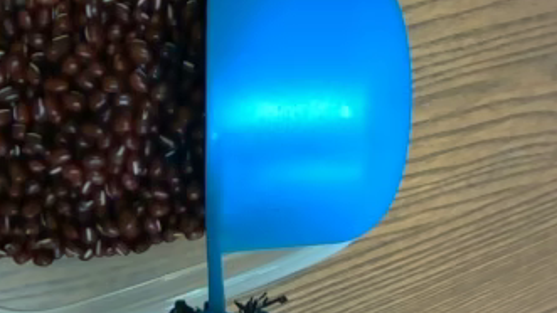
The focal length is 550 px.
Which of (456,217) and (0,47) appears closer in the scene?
(0,47)

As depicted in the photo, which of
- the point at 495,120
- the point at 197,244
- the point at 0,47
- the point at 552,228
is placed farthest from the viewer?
the point at 552,228

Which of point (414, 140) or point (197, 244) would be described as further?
point (414, 140)

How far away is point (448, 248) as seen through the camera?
1.057ft

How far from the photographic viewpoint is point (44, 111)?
164mm

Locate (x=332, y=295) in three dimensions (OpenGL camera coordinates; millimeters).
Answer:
(28, -73, -295)

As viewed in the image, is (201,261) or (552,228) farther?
(552,228)

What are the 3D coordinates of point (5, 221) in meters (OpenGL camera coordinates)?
(-0.087, -0.021, -0.168)

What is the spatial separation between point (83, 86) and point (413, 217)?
0.652 ft

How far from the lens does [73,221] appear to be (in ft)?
0.573

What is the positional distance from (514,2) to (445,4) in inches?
1.78

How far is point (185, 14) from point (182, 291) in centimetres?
13.7

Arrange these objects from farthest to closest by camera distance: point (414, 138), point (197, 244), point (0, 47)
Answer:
point (414, 138) → point (197, 244) → point (0, 47)

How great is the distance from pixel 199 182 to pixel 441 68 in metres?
0.156

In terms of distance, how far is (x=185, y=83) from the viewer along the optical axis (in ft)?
0.579

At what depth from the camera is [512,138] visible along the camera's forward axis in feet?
1.045

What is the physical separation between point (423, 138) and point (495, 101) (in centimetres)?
4.9

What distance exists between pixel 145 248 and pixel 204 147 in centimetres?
4.0

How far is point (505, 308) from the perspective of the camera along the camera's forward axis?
0.359m

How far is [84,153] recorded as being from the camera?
169 millimetres

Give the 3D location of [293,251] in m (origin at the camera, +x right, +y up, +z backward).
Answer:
(0.007, -0.045, -0.264)

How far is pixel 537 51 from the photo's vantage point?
308 mm

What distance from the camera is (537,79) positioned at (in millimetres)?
314
